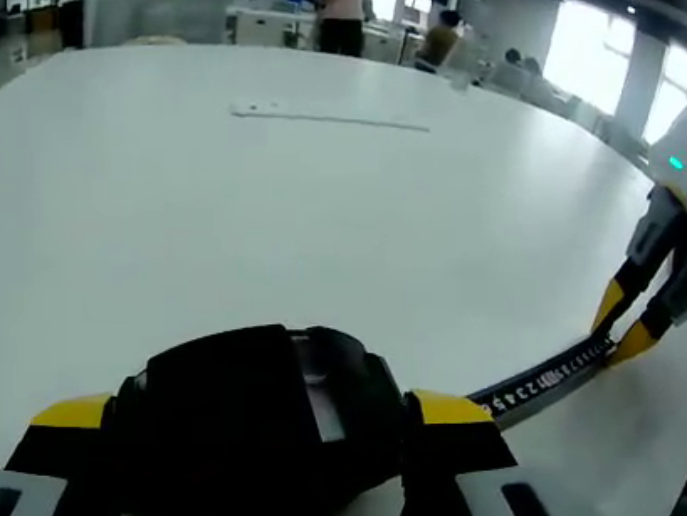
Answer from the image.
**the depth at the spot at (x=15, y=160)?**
23.1 centimetres

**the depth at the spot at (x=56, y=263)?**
16.9 centimetres

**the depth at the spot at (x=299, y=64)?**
73.3 centimetres

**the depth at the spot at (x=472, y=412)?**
9.3 centimetres

